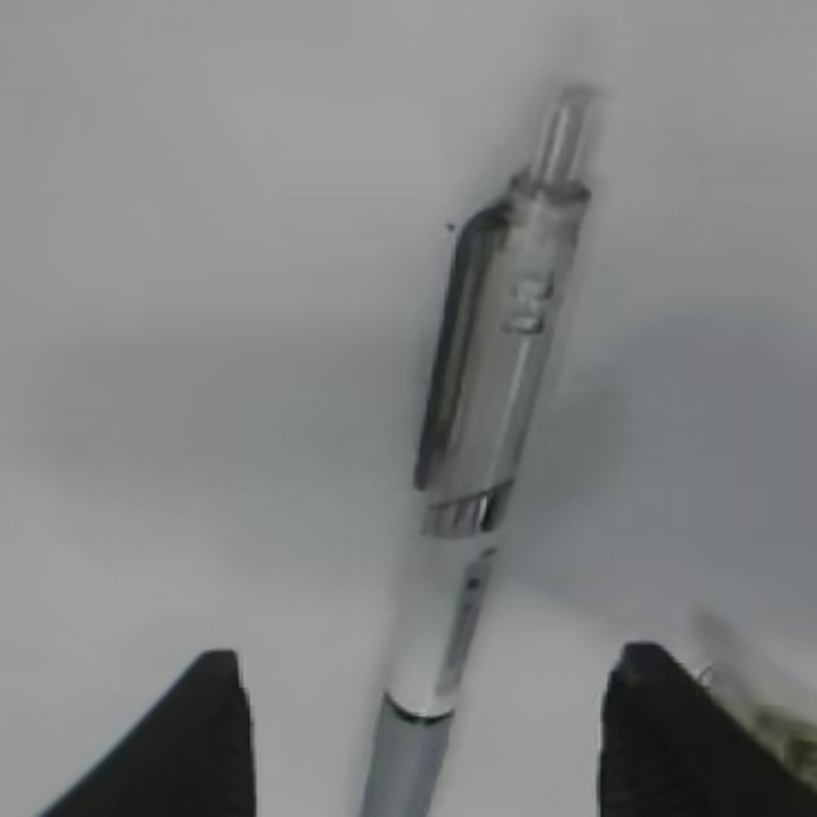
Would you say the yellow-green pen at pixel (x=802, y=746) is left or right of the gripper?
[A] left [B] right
B

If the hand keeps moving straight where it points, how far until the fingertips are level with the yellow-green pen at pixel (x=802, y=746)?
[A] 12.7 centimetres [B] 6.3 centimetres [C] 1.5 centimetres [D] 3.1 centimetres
D

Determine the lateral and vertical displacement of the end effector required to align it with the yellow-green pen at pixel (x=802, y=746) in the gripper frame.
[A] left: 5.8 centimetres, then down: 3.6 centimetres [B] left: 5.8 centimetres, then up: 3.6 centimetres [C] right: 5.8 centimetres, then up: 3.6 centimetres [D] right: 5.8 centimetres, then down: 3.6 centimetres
D

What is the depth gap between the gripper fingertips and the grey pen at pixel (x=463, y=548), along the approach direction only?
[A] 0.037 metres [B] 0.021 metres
A

